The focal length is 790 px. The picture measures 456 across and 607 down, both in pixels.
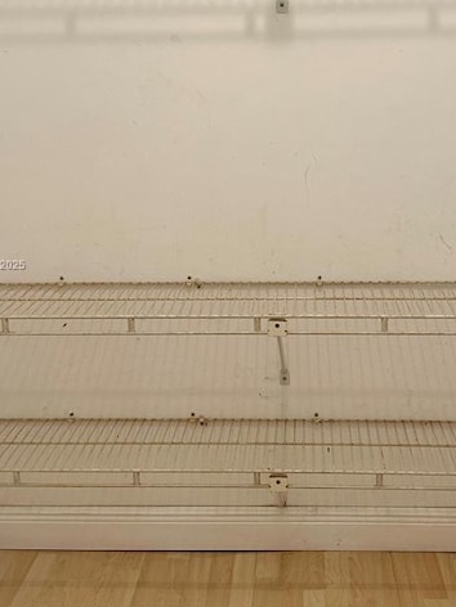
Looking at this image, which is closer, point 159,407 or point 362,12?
point 362,12

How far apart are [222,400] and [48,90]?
0.97m

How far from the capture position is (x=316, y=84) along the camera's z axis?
1.99 m

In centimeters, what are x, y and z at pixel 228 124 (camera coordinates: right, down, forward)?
(0, -47, 204)

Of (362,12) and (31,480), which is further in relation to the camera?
(31,480)

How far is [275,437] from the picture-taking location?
2259 millimetres

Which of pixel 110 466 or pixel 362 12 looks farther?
pixel 110 466

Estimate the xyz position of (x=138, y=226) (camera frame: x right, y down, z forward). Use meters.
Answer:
(-0.24, -0.21, 2.15)

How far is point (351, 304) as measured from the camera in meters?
2.12

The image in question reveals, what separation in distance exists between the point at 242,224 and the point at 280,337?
1.05 feet

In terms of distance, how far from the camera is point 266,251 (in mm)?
2138

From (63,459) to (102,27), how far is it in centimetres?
121

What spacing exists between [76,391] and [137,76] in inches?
35.5

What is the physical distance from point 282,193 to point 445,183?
43 centimetres

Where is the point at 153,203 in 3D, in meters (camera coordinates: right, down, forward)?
(-0.20, -0.27, 2.13)

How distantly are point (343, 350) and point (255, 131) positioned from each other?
25.7 inches

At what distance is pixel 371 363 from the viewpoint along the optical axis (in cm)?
220

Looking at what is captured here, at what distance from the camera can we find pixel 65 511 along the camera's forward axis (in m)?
2.37

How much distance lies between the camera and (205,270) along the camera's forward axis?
2170 millimetres

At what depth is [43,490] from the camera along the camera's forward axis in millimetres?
2369

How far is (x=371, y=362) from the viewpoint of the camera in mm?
2201
